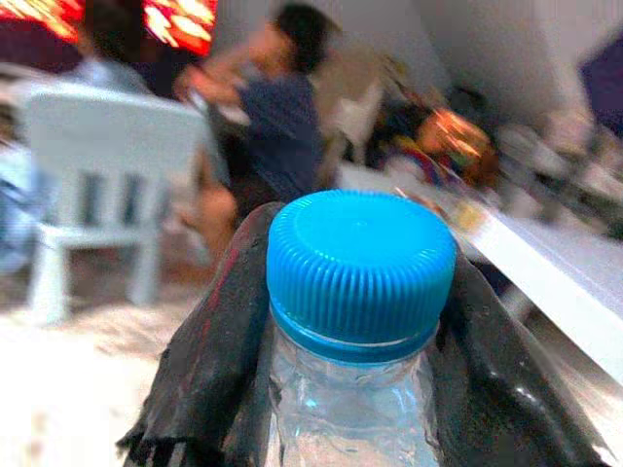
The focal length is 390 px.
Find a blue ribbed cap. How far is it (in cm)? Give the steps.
Pixel: (362, 262)
Edges: (267, 271), (450, 284)
Apparent size = √((450 − 267)² + (284 − 271)²) = 183 px
Actual size ≈ 2.9 cm
Distance = focal length × actual size / apparent size = 390 × 2.9 / 183 = 6.2 cm
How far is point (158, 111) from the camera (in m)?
0.90
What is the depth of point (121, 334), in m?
1.05
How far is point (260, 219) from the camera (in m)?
0.09
